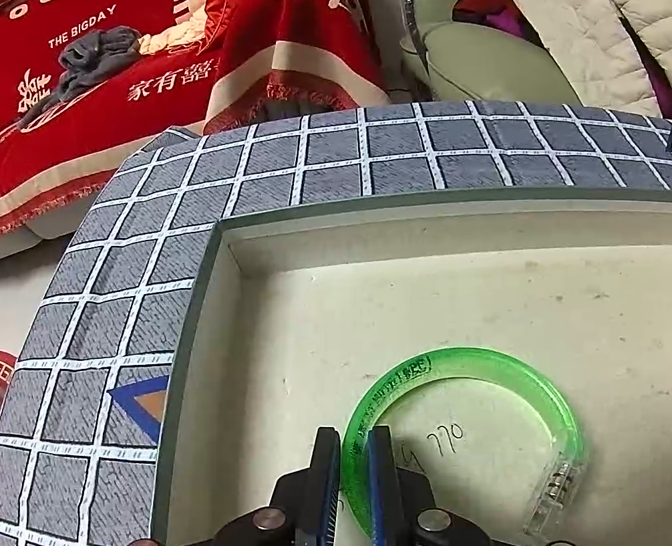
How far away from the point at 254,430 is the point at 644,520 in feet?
0.467

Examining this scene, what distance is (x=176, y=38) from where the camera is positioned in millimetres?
992

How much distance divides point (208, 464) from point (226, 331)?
0.175ft

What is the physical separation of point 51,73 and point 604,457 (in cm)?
170.4

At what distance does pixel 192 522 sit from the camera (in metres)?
0.102

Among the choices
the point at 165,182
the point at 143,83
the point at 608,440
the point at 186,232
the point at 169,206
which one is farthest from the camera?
the point at 143,83

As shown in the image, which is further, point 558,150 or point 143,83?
point 143,83

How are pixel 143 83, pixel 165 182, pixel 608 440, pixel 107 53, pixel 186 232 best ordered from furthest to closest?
pixel 107 53 > pixel 143 83 > pixel 165 182 > pixel 186 232 > pixel 608 440

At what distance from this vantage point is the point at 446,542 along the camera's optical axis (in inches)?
2.55

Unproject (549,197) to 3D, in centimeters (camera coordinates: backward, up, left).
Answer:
(-15.7, 3.5, -8.9)

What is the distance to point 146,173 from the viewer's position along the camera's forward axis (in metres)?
0.281

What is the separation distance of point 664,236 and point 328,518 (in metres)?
0.206

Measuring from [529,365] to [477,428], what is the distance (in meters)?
0.028

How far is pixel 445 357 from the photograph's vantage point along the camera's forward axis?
136mm

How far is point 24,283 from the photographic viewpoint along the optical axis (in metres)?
1.117

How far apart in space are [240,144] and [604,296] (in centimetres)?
24.6

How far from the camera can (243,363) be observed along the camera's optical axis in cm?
15.5

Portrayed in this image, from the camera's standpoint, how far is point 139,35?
103.4cm

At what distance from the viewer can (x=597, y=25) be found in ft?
1.348

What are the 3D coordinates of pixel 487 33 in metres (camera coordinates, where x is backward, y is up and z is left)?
(-0.570, 0.409, -0.240)

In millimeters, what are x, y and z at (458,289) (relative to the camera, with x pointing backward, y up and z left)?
(-165, -6, -50)

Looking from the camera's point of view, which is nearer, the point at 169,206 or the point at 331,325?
the point at 331,325

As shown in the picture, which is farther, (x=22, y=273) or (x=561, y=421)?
(x=22, y=273)
